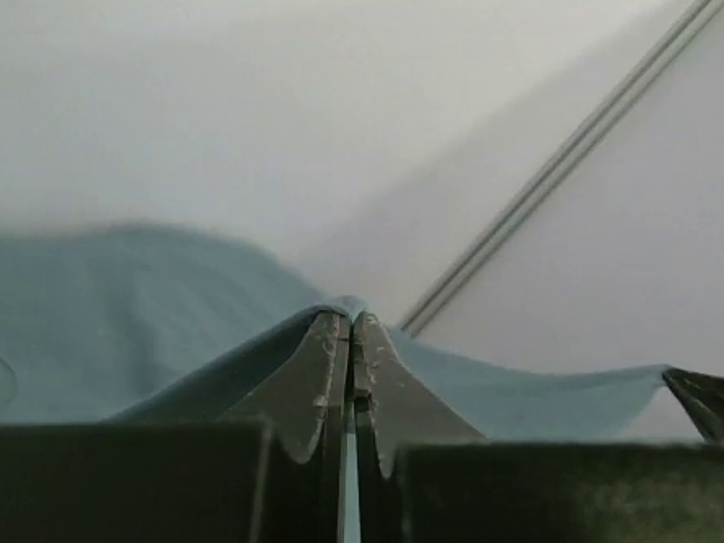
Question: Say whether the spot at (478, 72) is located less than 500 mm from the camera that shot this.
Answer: No

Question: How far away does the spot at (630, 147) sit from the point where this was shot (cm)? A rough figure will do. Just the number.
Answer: 93

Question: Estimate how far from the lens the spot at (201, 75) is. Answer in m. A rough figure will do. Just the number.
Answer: 0.59

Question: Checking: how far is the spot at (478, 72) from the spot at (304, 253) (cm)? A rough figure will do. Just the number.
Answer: 32

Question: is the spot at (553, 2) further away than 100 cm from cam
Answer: No

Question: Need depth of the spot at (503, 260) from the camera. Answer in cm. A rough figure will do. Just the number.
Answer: 103

